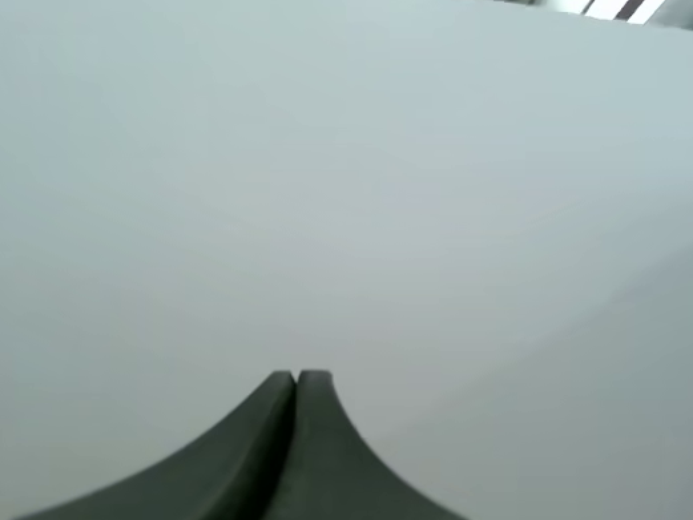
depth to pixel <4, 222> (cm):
45.0
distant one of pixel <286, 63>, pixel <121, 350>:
pixel <286, 63>
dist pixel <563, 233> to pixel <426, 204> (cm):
13.0
